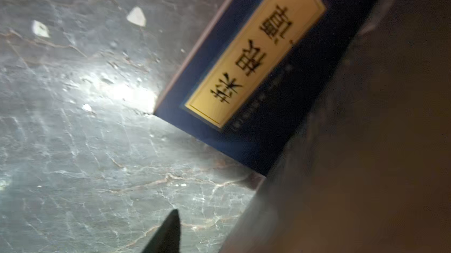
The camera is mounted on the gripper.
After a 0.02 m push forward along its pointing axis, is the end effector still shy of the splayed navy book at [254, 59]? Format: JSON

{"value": true}

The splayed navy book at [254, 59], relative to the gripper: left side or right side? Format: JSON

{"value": "right"}

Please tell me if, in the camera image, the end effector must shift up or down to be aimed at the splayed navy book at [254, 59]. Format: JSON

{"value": "up"}

